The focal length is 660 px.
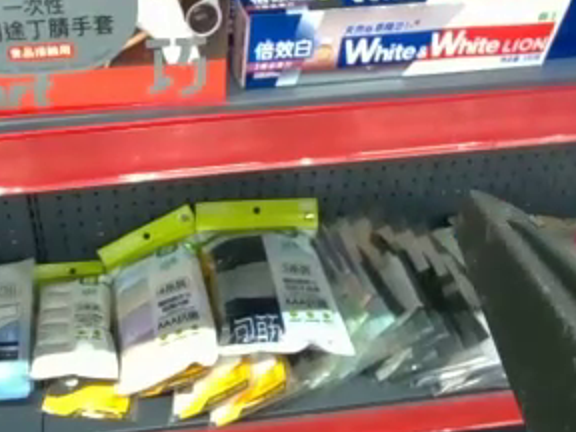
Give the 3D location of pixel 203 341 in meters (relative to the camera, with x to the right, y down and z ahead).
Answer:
(-0.092, 0.132, 0.691)

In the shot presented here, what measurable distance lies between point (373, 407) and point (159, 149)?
427 millimetres

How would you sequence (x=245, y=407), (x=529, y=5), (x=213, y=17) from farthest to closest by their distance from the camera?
(x=245, y=407) → (x=529, y=5) → (x=213, y=17)

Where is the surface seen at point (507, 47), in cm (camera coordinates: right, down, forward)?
(14.4, -11.5, 49.6)

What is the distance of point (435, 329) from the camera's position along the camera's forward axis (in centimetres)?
77.5

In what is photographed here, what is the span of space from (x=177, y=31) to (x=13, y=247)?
0.51 m

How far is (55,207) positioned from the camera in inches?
30.55

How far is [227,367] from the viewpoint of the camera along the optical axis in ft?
2.26

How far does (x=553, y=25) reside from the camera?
496 mm

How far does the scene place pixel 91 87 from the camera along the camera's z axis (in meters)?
0.40

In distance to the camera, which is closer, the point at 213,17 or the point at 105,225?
the point at 213,17

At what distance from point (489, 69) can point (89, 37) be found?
28.1cm

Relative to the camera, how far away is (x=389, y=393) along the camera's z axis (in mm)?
741

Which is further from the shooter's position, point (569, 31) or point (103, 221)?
point (103, 221)

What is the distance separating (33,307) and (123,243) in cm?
13.6

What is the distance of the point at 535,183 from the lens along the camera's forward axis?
1004 millimetres

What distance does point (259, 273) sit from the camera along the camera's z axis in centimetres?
74.6

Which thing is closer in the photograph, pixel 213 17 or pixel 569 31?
pixel 213 17

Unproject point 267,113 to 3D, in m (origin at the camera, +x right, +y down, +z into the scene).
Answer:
(-0.017, -0.067, 0.440)

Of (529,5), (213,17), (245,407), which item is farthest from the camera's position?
(245,407)

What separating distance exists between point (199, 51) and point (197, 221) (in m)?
0.43

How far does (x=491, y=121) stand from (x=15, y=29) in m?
0.32

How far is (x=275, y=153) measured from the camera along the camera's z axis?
445 mm
